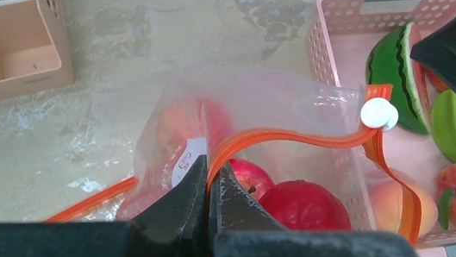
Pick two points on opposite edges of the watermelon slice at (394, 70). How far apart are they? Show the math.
Real span ≈ 11.8 cm
Opposite edges: (390, 33), (402, 126)
Apparent span = √((402 - 390)² + (126 - 33)²) = 94 px
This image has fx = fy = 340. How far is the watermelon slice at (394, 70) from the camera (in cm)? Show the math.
Depth = focal length · real span / apparent span = 340 · 11.8 / 94 = 42.7 cm
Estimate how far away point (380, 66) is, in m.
0.408
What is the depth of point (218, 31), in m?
0.457
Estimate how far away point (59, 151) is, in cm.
38.7
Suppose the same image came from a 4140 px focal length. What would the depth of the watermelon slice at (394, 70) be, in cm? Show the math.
Depth = focal length · real span / apparent span = 4140 · 11.8 / 94 = 519.7 cm
